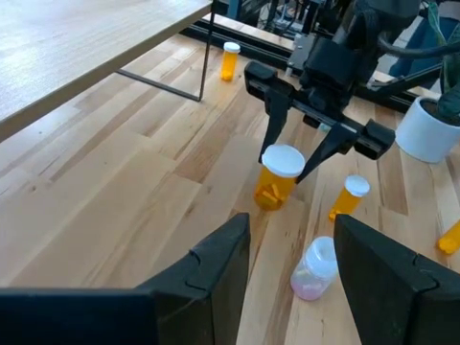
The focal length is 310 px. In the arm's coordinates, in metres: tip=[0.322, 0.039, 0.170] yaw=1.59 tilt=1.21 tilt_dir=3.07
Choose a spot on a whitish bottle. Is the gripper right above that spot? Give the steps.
Whitish bottle: at (314, 268)
Where the gripper would land: below the image
Gap right in the image ≈ 0.061 m
Gap up in the image ≈ 0.076 m
Image right, in the arm's axes = (cos(yaw), sin(yaw)) = (cos(1.59), sin(1.59)) = (-0.019, 1.000)
Image up, in the arm's axes = (-sin(yaw), cos(yaw)) = (-1.000, -0.019)
Move = gap right × image right + gap up × image up = 0.061 × (-0.019, 1.000) + 0.076 × (-1.000, -0.019) = (-0.077, 0.060) m
New position = tip + move = (0.322, 0.039) + (-0.077, 0.060) = (0.245, 0.099) m
Length of the move = √((-0.077)² + 0.060²) = 0.098 m
Lined up (within 0.02 m)? 0.098 ≥ 0.02, so no
